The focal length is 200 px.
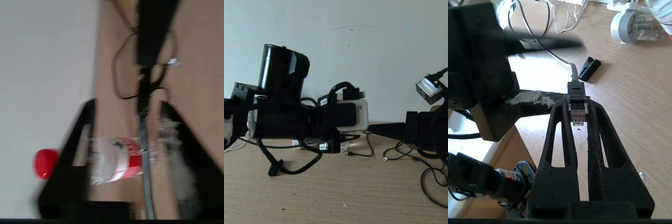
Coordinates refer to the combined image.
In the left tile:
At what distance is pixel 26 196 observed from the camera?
40.7 cm

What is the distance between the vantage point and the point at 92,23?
0.55m

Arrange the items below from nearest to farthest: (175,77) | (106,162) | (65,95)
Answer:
1. (106,162)
2. (175,77)
3. (65,95)

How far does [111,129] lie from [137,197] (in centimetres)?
16.2

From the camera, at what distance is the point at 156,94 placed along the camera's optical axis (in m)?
0.41

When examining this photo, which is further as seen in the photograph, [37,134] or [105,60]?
[105,60]

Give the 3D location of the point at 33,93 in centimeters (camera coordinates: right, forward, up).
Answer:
(-16.9, 43.0, 3.9)

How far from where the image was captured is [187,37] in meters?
0.38

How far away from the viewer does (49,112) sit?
1.487 ft

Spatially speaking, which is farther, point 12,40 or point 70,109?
point 70,109

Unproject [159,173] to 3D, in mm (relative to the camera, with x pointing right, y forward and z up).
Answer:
(88, 372, -115)

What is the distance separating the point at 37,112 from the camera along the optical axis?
43.5 cm

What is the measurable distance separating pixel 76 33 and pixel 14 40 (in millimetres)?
162

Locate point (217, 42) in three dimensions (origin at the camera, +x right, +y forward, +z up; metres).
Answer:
(0.178, 0.338, 0.118)

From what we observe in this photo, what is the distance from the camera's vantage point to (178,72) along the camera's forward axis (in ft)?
1.25

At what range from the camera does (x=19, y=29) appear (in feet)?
1.36

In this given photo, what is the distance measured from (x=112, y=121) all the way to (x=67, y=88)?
0.14m

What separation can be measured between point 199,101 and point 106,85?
0.805 feet

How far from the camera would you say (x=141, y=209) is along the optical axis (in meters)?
0.38

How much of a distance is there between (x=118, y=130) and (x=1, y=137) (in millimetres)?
242

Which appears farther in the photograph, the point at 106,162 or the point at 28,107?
the point at 28,107

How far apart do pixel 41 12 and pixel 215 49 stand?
0.37 m

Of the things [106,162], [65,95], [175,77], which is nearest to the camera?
[106,162]
